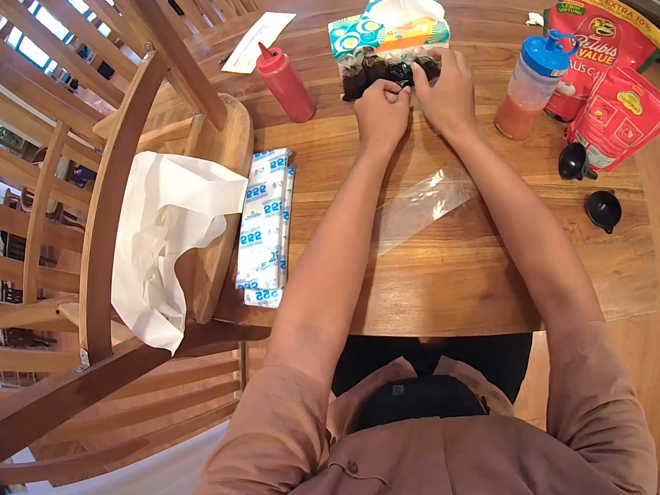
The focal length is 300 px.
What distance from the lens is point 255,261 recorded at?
40.4 cm

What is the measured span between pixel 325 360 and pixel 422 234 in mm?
214

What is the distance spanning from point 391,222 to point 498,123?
0.746 feet

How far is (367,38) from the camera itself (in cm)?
37.4

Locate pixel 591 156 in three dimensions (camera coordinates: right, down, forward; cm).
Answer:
(38.1, -13.4, 28.9)

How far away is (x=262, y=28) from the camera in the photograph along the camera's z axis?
1.836 feet

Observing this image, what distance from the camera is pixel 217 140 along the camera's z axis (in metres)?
0.443

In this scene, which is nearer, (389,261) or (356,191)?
(356,191)

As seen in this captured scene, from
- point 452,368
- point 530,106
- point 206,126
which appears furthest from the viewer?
point 452,368

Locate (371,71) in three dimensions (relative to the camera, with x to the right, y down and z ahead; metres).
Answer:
(0.058, -0.282, 0.408)

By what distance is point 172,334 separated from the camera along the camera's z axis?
295 millimetres

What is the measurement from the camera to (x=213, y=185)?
32.6 centimetres

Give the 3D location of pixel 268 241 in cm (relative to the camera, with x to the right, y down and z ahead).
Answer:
(-8.7, -0.8, 41.0)

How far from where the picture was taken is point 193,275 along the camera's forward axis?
40.9 cm

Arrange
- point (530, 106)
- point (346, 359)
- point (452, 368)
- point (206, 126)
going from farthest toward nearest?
point (346, 359) → point (452, 368) → point (206, 126) → point (530, 106)

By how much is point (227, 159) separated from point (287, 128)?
0.398 feet

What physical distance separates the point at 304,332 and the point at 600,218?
1.446ft

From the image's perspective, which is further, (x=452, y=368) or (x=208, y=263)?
(x=452, y=368)

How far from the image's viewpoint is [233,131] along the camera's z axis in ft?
1.455

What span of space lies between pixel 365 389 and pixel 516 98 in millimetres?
545

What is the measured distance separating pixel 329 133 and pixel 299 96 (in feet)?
0.266

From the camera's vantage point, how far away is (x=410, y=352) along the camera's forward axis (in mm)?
563
